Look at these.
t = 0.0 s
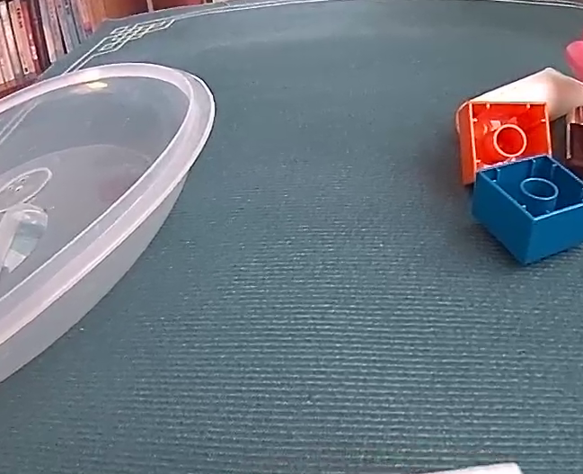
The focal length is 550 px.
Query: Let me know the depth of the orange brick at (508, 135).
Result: The camera is 19.3 centimetres from the orange brick at (508, 135).
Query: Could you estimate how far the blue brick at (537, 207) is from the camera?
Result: 16.4 centimetres from the camera.
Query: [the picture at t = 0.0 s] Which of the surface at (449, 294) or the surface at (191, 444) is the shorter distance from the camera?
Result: Pretty sure it's the surface at (191, 444).
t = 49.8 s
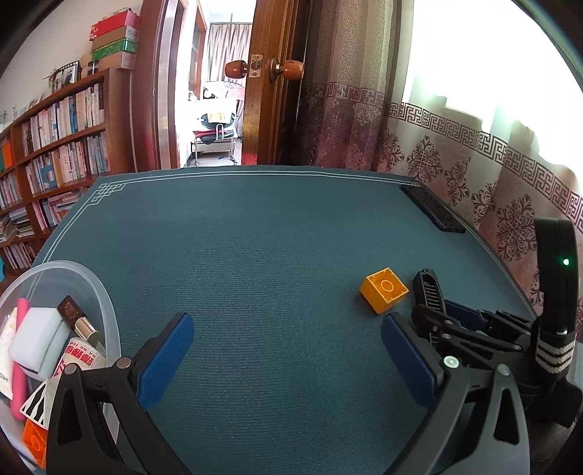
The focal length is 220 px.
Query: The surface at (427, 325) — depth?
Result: That's 15.0 centimetres.
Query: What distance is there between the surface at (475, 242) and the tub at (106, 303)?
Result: It's about 51.9 centimetres.
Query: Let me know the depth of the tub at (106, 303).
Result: Roughly 11.6 centimetres from the viewpoint.
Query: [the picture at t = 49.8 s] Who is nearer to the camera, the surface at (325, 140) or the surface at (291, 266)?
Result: The surface at (291, 266) is closer.
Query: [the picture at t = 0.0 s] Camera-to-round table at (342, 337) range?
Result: 15.4 centimetres or so.
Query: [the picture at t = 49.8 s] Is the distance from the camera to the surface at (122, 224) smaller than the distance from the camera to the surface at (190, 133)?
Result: yes
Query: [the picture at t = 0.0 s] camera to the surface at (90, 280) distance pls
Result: I'd say 15.8 centimetres.
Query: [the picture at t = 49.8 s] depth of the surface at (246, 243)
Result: 23.7 centimetres or so.
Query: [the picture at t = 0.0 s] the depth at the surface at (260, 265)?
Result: Roughly 18.5 centimetres.
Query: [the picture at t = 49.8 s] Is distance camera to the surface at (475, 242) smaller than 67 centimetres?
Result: yes
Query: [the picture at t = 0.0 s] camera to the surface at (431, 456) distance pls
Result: Approximately 12.0 centimetres.
